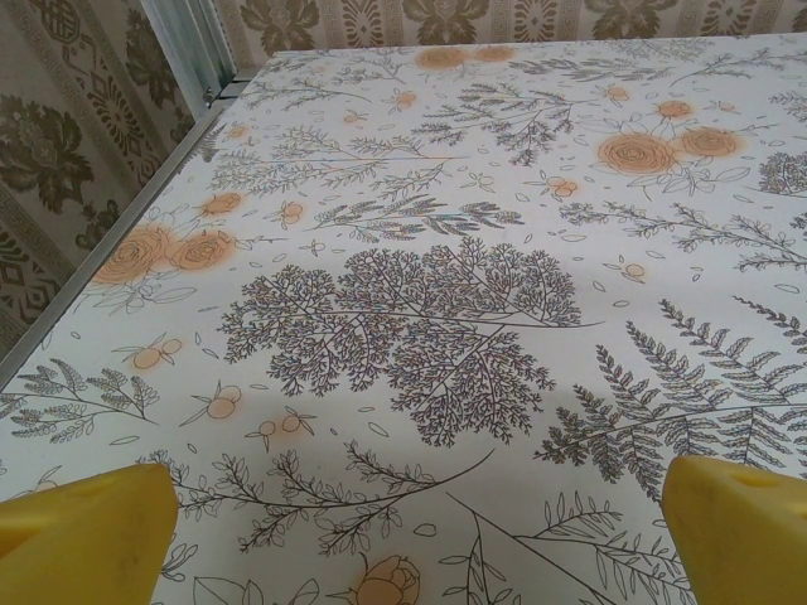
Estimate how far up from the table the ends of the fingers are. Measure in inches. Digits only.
2.7

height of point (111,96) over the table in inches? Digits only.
0.6

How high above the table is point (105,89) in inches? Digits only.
0.9

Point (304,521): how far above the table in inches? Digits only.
0.0

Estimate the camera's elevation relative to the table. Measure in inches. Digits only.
6.4

